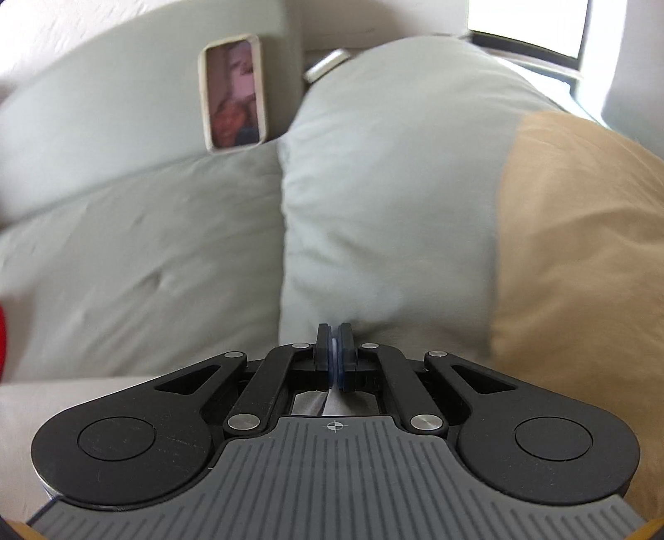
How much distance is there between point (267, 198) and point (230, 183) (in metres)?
0.06

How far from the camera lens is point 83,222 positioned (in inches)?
12.38

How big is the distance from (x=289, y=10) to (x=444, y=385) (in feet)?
1.25

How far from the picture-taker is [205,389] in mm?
70

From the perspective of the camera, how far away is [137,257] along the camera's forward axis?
0.25 meters

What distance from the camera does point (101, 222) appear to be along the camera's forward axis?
11.98 inches

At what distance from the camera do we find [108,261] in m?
0.25

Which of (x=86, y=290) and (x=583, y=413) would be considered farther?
(x=86, y=290)

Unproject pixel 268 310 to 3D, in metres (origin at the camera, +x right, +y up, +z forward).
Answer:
(-0.048, -0.027, 0.210)

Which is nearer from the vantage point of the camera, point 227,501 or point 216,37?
point 227,501

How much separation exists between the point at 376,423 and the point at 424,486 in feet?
0.06

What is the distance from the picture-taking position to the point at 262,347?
19.1cm

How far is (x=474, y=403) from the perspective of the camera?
6.5cm

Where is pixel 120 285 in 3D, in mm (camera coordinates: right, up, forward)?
(-198, -12, 230)

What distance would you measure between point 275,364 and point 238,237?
19.9 cm

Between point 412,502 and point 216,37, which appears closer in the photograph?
point 412,502

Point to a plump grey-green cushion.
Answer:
[394, 165]

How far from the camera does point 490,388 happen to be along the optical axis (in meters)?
0.07

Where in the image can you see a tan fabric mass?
[581,249]
